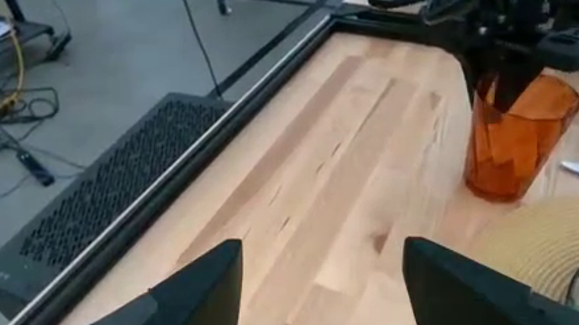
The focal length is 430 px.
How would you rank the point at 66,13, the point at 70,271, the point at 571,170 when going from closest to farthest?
1. the point at 70,271
2. the point at 571,170
3. the point at 66,13

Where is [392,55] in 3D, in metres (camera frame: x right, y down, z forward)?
(0.167, -0.172, 0.703)

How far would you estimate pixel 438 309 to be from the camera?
3.43 inches

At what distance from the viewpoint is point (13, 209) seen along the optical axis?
1649 millimetres

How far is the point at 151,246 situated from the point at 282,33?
2462 millimetres

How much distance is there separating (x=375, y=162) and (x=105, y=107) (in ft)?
6.550

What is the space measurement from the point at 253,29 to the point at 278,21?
188 millimetres

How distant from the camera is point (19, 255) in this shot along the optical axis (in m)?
0.704

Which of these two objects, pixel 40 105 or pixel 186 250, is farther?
pixel 40 105

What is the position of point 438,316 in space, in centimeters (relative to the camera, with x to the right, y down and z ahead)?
(3.1, 3.2, 8.7)

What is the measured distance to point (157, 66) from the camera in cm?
248.7

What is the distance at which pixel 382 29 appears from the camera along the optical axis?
0.752 m

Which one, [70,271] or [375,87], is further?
[375,87]

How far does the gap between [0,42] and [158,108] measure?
6.854 ft

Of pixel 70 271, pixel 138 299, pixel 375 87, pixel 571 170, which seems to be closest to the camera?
pixel 138 299

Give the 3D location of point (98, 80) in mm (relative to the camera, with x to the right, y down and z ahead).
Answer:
(-1072, -454, 2399)

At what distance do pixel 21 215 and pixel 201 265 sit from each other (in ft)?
6.075

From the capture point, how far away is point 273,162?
51.6cm

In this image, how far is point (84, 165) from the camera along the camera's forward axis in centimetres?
184.1

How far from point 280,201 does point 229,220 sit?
59 mm

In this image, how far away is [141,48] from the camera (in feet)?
8.756

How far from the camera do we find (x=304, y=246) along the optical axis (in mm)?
416

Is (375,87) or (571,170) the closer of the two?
(571,170)
